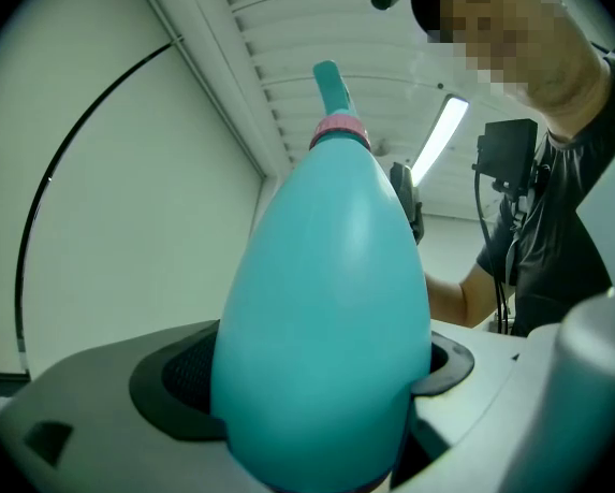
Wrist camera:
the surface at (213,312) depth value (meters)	1.39
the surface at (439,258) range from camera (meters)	2.43
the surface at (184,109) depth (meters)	0.77
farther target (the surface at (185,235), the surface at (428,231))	surface at (428,231)
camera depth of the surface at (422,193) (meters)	2.30
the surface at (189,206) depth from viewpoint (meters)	1.05
